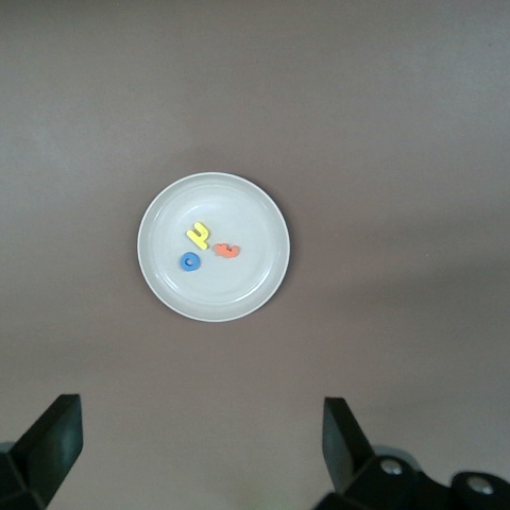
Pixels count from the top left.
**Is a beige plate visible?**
yes

